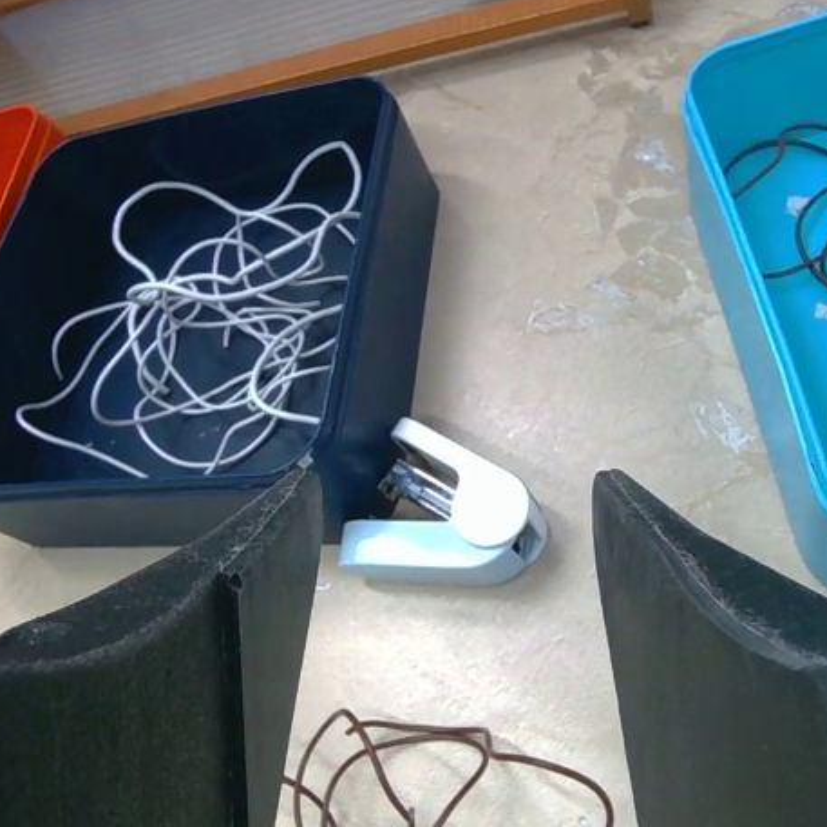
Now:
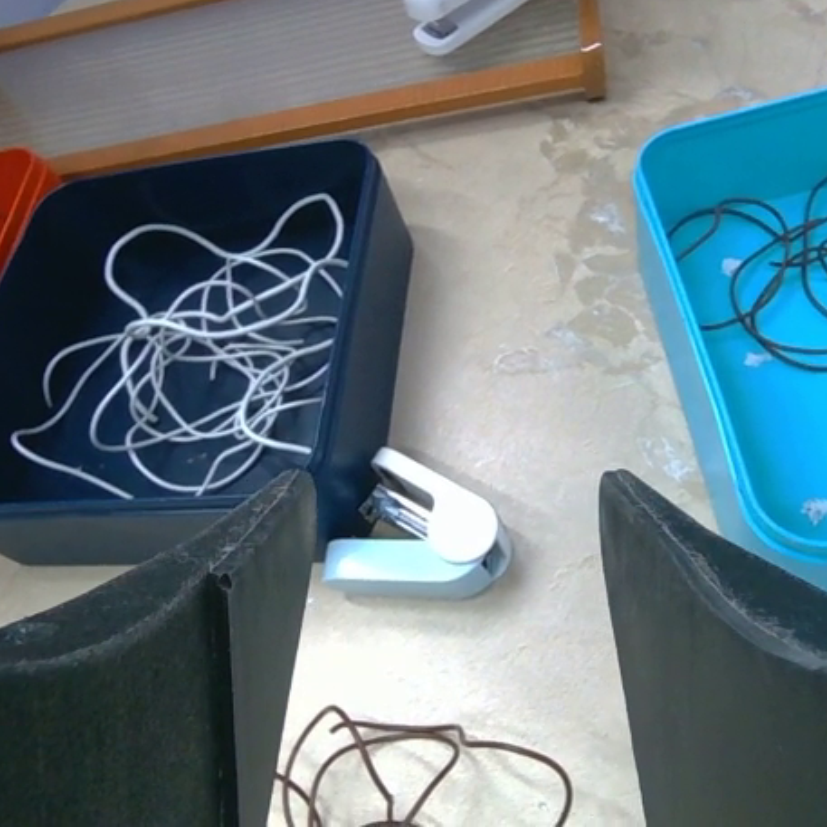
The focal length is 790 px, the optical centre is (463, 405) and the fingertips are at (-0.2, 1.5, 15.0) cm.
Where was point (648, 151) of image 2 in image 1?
[698, 74]
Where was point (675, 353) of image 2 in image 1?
[733, 306]
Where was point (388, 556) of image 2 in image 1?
[410, 539]
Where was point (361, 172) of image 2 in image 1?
[376, 114]
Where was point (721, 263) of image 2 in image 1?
[785, 201]
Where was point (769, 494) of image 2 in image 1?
out of view
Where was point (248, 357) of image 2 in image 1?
[263, 321]
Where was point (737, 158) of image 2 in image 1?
[803, 77]
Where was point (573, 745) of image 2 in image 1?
[615, 752]
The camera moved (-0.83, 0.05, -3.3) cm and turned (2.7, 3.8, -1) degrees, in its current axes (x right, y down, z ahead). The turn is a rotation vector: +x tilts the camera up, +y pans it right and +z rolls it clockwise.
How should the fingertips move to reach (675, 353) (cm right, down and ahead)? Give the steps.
Same point in image 1: (733, 306)
Lens distortion: small
Without the rotation = (733, 306) rotated by (-2.7, -3.8, 1) degrees = (676, 349)
Shift in y = 349 - 353 = -4 px, too small to triangulate
Depth by eye ~ 30.1 cm
Right of the camera = (x - centre x) * depth / focal length = (675 - 463) * 30.1 / 790 = 8.1 cm
Down from the camera = (y - centre y) * depth / focal length = (353 - 405) * 30.1 / 790 = -2.0 cm
From the fingertips = (right, down, depth) - fingertips = (8.1, -2.0, 30.1) - (-0.2, 1.5, 15.0) = (8.3, -3.5, 15.1) cm
Would the fingertips close on that exact spot? no
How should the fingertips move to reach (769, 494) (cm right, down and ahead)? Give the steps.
Same point in image 1: out of view, so can't triangulate
Depth by eye ~ 28.7 cm
Right of the camera = (x - centre x) * depth / focal length = (769 - 463) * 28.7 / 790 = 11.1 cm
Down from the camera = (y - centre y) * depth / focal length = (494 - 405) * 28.7 / 790 = 3.2 cm
From the fingertips = (right, down, depth) - fingertips = (11.1, 3.2, 28.7) - (-0.2, 1.5, 15.0) = (11.3, 1.7, 13.7) cm
Would the fingertips close on that exact spot? no
